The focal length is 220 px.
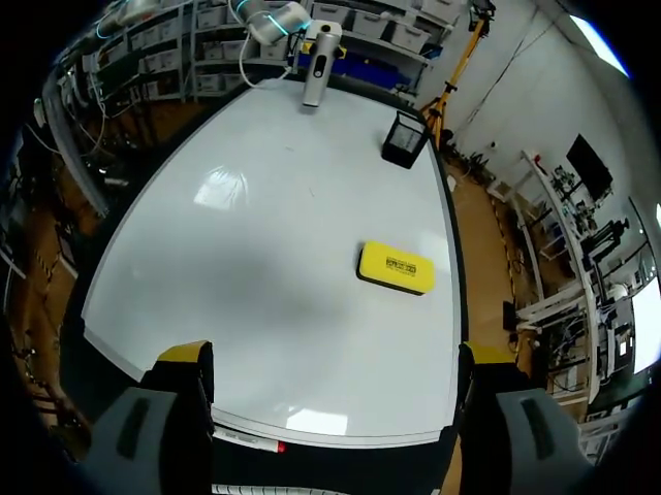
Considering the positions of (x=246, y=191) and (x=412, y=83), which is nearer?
(x=246, y=191)

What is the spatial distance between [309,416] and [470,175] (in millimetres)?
2808

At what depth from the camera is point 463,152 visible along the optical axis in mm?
2255

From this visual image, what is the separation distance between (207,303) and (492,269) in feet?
6.403

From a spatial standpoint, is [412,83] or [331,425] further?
[412,83]

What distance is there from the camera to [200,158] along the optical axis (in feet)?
1.084

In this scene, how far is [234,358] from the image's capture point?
20.5cm

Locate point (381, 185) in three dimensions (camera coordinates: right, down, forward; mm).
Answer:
(87, -128, 393)

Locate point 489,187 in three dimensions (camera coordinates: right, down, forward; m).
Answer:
(1.847, -0.788, 2.067)

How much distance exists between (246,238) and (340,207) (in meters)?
0.152

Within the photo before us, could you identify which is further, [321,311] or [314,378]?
[321,311]

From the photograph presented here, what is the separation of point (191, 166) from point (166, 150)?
0.114 meters

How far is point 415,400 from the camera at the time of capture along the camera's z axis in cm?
22.3

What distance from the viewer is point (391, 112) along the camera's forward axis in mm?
601

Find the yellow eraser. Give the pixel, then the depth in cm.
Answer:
(396, 267), 28.1 cm

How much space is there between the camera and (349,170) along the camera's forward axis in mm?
391

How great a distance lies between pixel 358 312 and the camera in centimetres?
26.7

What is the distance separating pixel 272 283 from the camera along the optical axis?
0.259 metres
